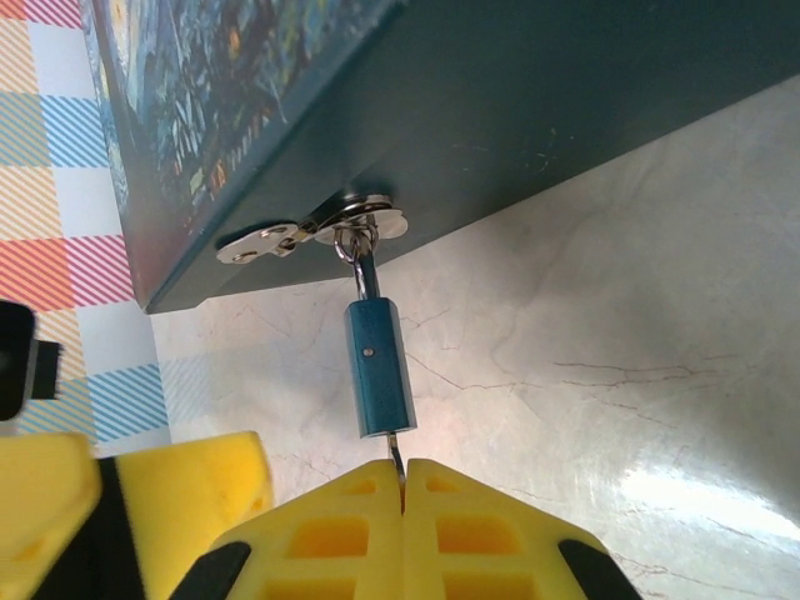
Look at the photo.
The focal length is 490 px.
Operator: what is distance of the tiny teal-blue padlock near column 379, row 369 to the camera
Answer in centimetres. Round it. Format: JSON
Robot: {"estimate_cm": 9}
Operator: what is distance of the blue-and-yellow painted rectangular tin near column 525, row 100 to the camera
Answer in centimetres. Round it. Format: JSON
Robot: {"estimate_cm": 6}
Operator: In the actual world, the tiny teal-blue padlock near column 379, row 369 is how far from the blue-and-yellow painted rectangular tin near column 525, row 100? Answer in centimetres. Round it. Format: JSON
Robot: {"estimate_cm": 5}
